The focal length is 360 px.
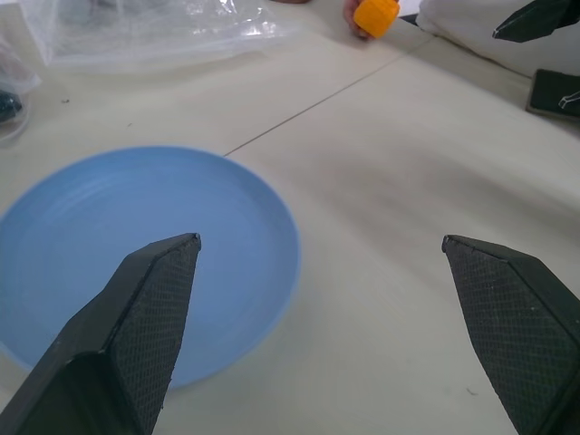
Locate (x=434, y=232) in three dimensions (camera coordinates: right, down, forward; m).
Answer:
(0.125, 0.012, 0.312)

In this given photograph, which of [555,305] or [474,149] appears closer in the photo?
[555,305]

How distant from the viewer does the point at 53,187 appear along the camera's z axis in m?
0.249

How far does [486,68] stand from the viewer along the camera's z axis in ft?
1.969

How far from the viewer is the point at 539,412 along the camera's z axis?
6.5cm

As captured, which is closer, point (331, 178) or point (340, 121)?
point (331, 178)

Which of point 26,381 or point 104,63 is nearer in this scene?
point 26,381

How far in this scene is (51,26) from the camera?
359mm

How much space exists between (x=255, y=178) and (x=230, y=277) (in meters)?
0.087

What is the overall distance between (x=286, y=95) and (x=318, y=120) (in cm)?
5.7

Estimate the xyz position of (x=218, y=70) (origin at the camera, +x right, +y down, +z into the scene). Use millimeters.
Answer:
(-88, -182, 437)

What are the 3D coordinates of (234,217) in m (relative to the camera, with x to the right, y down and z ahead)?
(-0.043, -0.001, 0.273)

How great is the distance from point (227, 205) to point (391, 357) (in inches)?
6.26

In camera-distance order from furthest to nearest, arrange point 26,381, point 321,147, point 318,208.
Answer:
point 321,147 > point 318,208 > point 26,381

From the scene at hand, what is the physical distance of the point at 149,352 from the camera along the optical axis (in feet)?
0.227

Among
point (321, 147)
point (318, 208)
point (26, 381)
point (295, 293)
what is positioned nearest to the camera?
point (26, 381)

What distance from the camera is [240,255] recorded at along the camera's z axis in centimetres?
25.2

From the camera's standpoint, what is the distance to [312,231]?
287mm

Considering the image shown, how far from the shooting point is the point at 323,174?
33.8cm

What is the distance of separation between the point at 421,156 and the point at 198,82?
10.39 inches

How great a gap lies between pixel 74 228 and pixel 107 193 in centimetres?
3.6

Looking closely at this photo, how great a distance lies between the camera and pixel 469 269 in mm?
90

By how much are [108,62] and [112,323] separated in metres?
0.395
